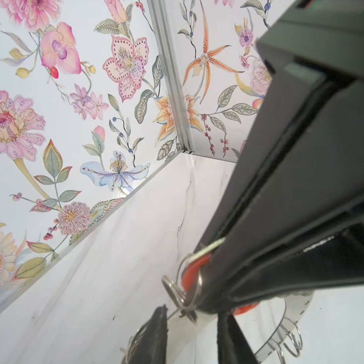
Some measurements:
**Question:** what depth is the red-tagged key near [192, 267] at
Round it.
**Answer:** 8 centimeters

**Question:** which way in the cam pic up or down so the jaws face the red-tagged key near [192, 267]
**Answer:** up

